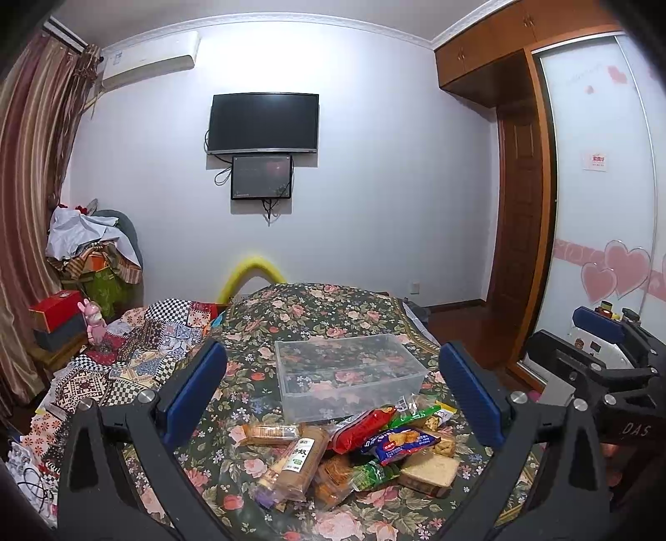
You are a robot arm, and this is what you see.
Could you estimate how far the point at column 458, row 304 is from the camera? Approximately 7.5 feet
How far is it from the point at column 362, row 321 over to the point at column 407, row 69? Approximately 6.6 feet
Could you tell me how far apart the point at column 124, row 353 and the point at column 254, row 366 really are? Approximately 2.2 feet
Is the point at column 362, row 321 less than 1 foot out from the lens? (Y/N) N
